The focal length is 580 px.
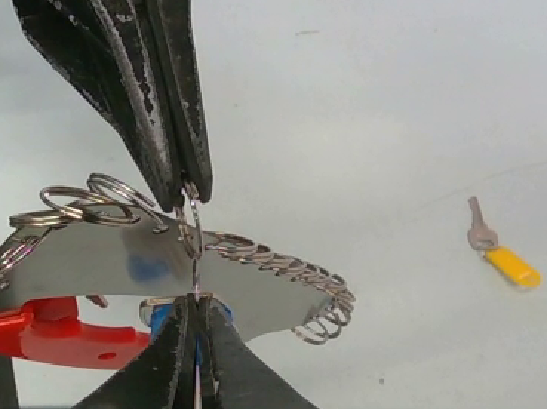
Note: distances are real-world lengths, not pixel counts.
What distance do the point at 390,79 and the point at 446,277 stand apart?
20.1 centimetres

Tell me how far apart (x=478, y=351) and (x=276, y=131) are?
0.237 meters

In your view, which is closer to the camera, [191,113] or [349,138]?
[191,113]

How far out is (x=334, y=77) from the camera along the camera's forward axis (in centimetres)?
55.3

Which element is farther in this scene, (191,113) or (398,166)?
(398,166)

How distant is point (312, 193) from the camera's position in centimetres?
48.3

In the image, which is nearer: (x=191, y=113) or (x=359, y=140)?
(x=191, y=113)

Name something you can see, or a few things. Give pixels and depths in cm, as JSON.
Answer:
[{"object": "red strap", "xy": [40, 329], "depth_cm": 16.3}]

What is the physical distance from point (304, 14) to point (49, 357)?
48.2 centimetres

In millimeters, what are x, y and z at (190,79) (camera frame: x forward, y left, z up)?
(138, 20, 30)

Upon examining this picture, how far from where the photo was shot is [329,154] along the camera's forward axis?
1.664 feet

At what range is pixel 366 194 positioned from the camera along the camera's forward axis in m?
0.496

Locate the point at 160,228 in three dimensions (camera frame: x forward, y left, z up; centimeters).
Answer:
(14.8, 2.9, -0.6)

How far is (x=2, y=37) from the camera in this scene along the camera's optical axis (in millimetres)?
482

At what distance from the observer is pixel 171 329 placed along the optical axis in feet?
0.373

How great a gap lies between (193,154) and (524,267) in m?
0.412

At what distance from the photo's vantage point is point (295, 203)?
0.473m

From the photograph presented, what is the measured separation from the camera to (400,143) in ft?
1.753
